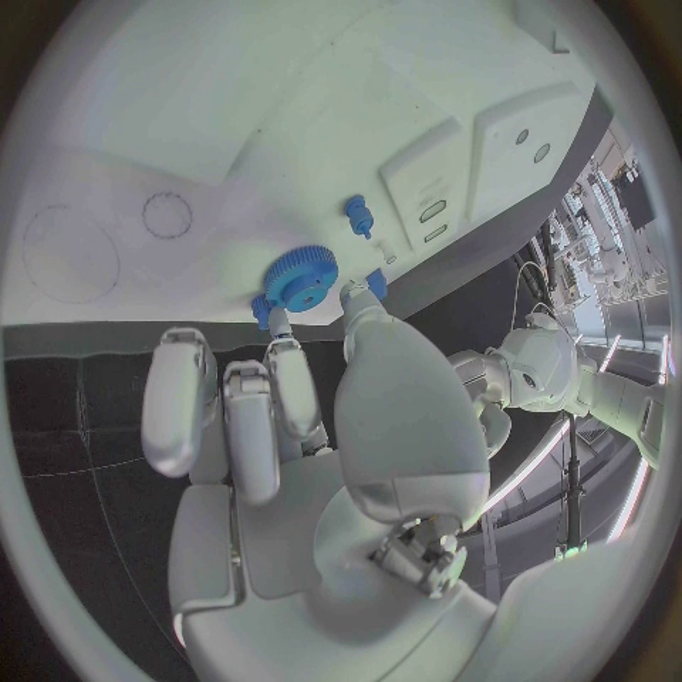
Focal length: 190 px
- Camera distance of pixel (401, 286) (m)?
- Approx. 0.305 meters.
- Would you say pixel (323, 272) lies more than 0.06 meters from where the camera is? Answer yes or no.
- Yes.
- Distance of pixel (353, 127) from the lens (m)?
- Approx. 0.064 meters.
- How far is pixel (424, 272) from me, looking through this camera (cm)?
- Approx. 28.1 centimeters.
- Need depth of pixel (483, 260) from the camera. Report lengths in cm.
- Approx. 35.0 centimeters.
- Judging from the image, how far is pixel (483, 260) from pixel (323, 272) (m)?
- Approx. 0.425 meters.
